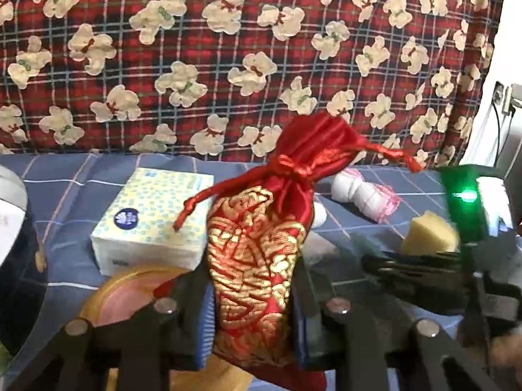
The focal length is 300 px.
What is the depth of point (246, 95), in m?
0.463
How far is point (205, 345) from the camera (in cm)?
7.1
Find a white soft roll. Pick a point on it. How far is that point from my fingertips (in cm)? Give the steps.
Where the fingertips would meet: at (251, 252), depth ≈ 13.1 cm
White soft roll: at (345, 186), depth ≈ 42.8 cm
Ahead = object depth - fingertip depth = 42.8 - 13.1 = 29.7 cm
Right of the fingertips ≈ 14.0 cm
Down from the fingertips ≈ -1.9 cm
Distance = √(ahead² + right² + down²) = √(29.7² + 14.0² + (-1.9)²) = 32.9 cm
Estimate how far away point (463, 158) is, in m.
0.717
